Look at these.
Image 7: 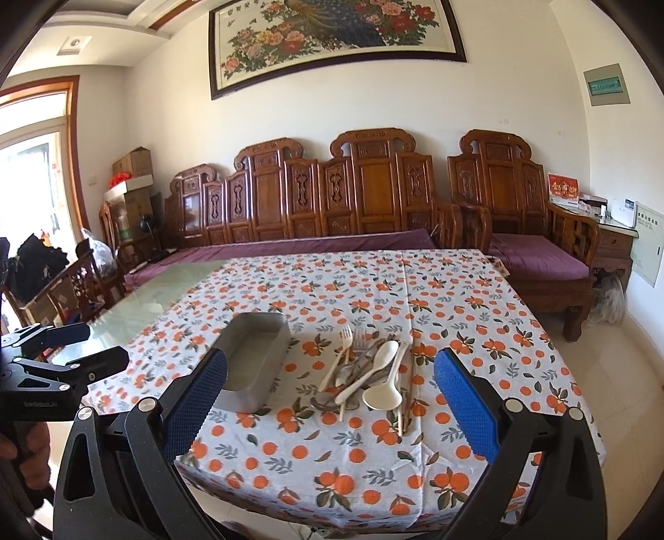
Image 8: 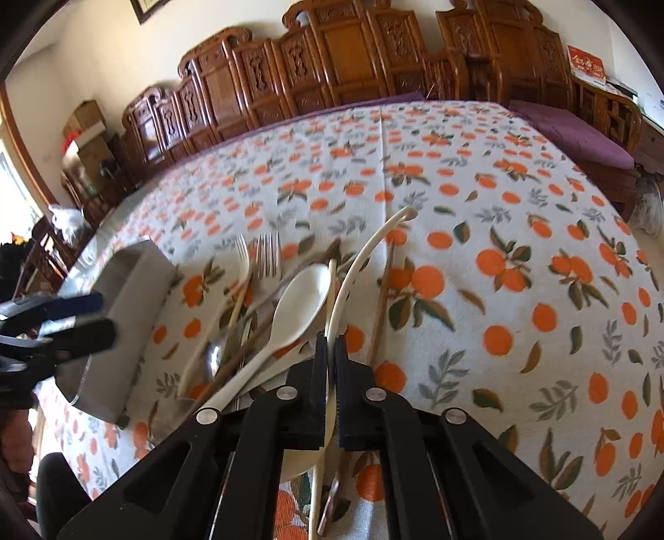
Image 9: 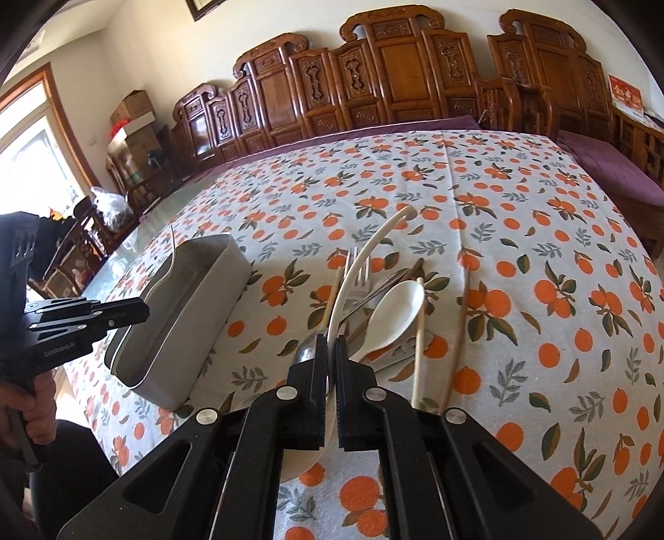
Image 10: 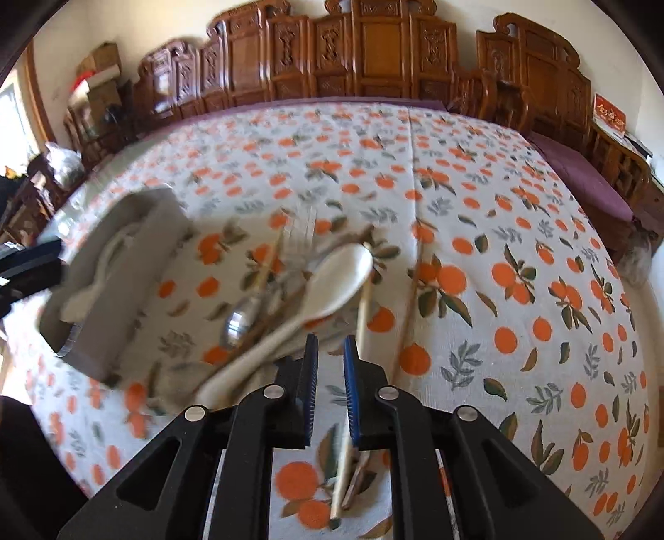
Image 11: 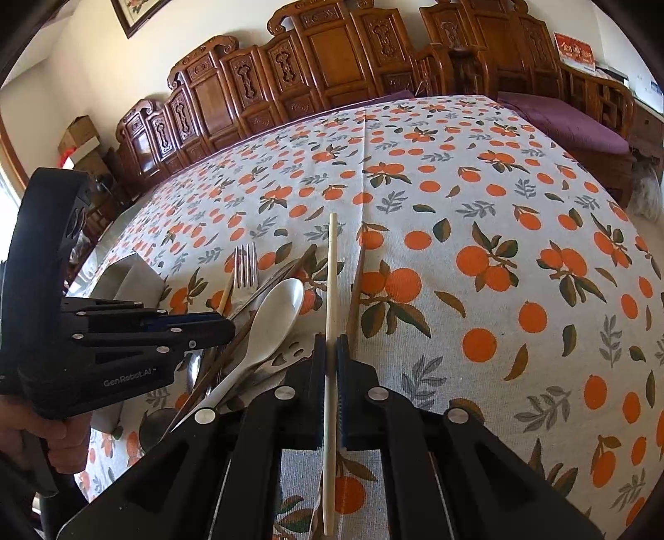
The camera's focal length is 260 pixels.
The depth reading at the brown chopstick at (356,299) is 171mm.
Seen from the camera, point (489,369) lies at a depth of 113mm.
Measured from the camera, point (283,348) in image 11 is 164mm away.
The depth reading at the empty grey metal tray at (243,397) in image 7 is 322mm.
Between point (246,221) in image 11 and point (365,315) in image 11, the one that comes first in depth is point (365,315) in image 11.
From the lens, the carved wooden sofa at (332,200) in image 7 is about 1521mm away.
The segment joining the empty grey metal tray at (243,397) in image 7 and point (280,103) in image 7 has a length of 1751mm.
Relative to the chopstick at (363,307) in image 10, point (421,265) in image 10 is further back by 27mm.
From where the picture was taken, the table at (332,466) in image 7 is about 255mm away.
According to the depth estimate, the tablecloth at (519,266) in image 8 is 154mm from the camera.
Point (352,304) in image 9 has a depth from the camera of 227mm.
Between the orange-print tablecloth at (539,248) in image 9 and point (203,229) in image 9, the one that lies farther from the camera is point (203,229) in image 9.
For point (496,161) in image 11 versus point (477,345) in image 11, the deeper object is point (496,161) in image 11.
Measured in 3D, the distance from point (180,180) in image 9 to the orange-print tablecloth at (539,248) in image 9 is 2127mm.
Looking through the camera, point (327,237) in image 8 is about 230mm away.
